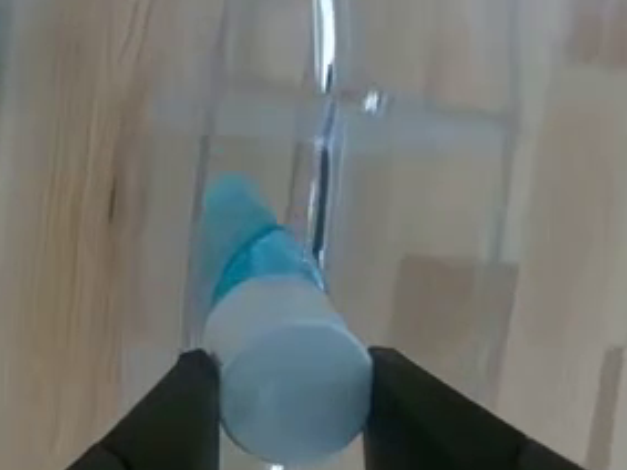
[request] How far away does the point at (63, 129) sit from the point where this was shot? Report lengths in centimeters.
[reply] ~19.9 cm.
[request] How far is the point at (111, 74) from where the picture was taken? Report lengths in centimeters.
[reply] ~20.3 cm.
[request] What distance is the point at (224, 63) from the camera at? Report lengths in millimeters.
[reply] ~216 mm.
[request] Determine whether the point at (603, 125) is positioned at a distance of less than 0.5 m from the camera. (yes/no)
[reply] Yes.
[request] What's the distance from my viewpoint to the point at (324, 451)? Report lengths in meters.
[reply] ~0.098 m.
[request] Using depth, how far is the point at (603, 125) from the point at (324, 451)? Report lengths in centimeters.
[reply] ~21.3 cm.
